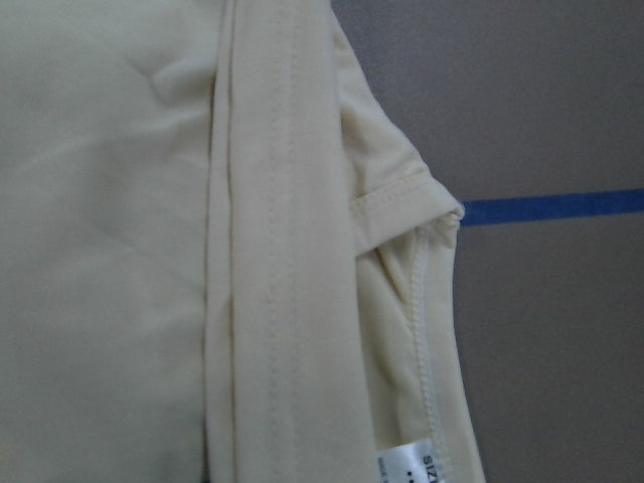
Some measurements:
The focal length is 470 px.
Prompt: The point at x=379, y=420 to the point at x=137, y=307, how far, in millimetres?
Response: 84

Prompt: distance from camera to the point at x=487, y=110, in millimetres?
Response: 193

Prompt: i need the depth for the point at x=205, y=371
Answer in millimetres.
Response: 136

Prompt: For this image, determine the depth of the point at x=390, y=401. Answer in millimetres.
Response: 153

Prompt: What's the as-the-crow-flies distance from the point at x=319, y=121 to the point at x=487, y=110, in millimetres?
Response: 79

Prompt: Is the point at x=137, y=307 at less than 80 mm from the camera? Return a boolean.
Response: false

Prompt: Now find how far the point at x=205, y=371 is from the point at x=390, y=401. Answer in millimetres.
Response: 61

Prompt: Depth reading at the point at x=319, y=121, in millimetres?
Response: 157

